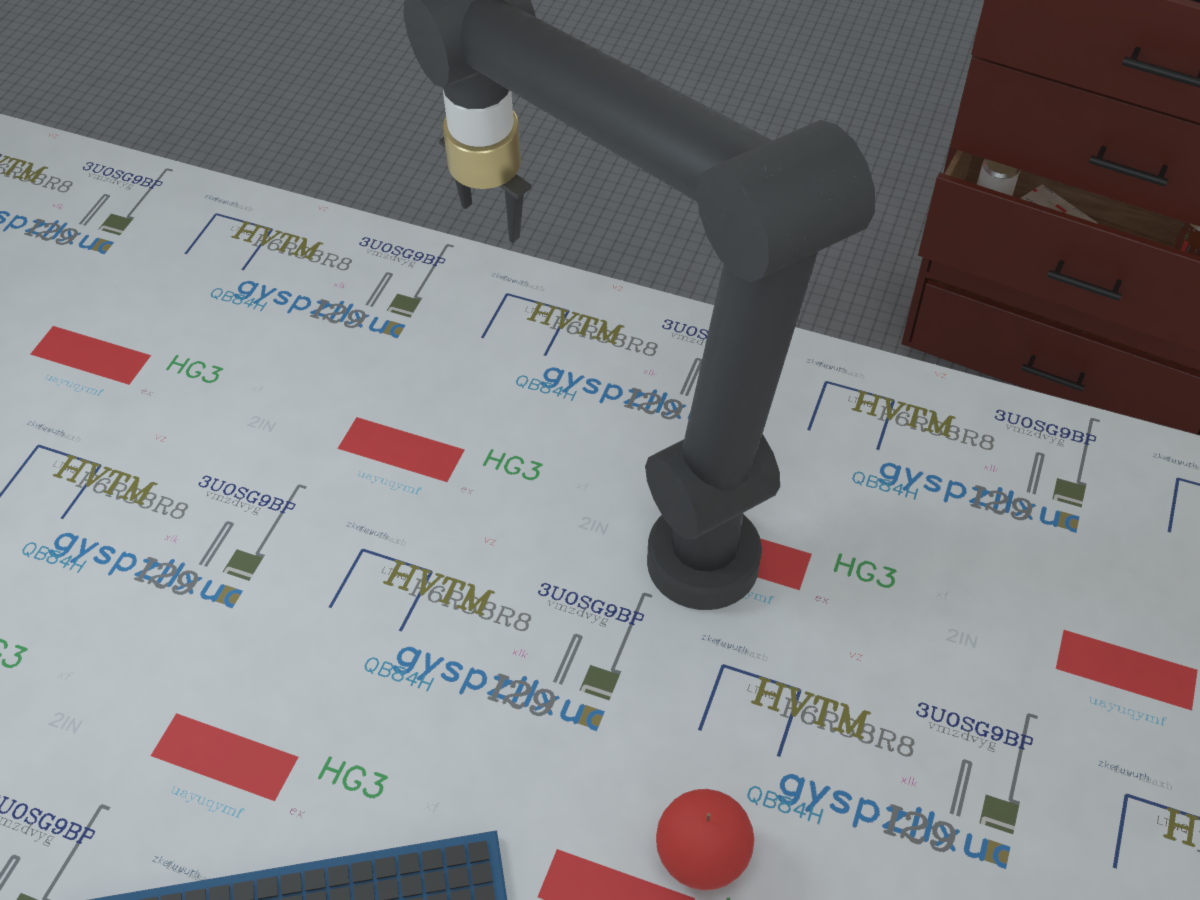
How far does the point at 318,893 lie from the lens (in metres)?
1.192

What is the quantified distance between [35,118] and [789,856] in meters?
2.340

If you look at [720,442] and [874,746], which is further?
[874,746]

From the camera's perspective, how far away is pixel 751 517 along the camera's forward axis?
1.443m

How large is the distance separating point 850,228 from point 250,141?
2131 millimetres

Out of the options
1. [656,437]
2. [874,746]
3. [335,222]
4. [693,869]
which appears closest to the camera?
[693,869]

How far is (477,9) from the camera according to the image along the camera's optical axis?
4.057 ft

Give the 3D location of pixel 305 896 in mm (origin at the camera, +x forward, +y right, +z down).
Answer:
(1194, -236, 358)

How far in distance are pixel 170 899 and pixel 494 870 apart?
25.9 cm

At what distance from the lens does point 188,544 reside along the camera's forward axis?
1420 mm

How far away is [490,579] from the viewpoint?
1397 millimetres

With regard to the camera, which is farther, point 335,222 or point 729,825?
point 335,222

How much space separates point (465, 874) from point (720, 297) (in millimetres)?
510

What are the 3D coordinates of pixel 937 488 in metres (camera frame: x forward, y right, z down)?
(1.465, 0.332, 0.038)

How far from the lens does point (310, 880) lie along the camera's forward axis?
3.933ft

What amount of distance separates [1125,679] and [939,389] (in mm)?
361

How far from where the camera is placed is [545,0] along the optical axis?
3177 mm

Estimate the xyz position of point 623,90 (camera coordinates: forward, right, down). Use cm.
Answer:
(108.9, 1.7, -26.3)

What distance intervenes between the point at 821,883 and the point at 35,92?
8.017 feet

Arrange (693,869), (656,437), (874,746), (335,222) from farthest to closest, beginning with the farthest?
(335,222) > (656,437) > (874,746) > (693,869)

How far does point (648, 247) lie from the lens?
2.717 meters

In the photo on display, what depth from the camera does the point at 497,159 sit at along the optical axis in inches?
54.49
